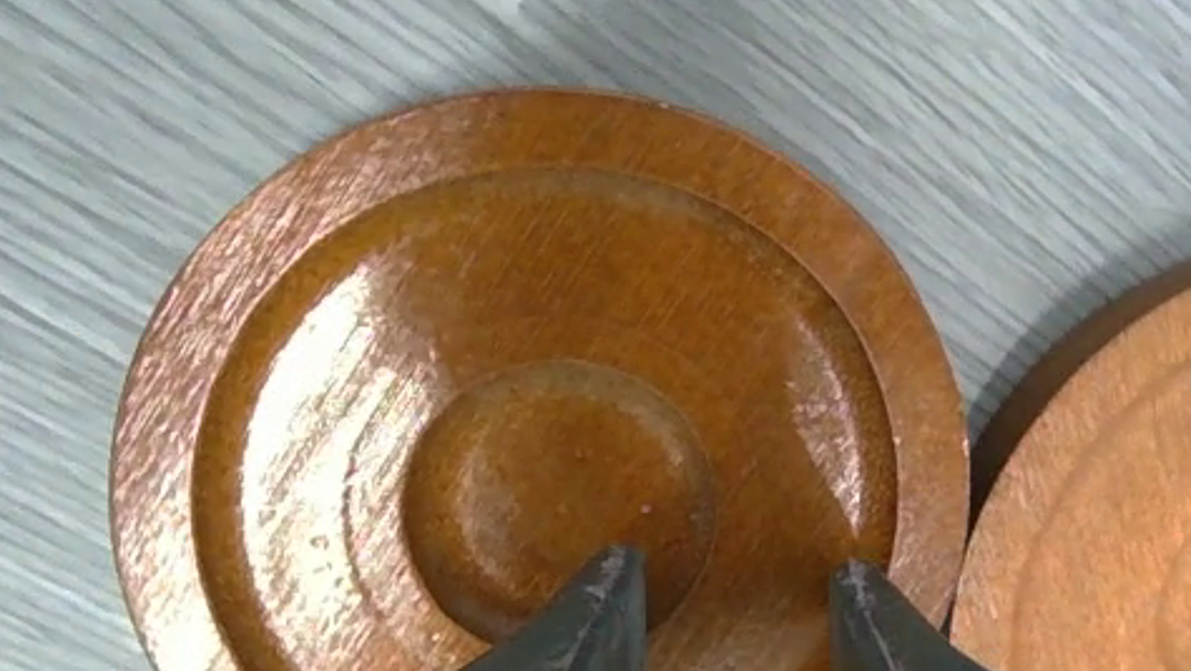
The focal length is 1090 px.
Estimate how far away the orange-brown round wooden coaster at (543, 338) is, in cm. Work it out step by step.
Physical size ≈ 10.5 cm
Edge pixels: (135, 367), (956, 563)
Size in the image = √((956 - 135)² + (563 - 367)²) = 844 px
Distance = focal length × physical size / size in the image = 1090 × 10.5 / 844 = 13.6 cm
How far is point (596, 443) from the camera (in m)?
0.140
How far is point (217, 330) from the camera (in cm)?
12.6
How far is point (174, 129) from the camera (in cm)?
12.9
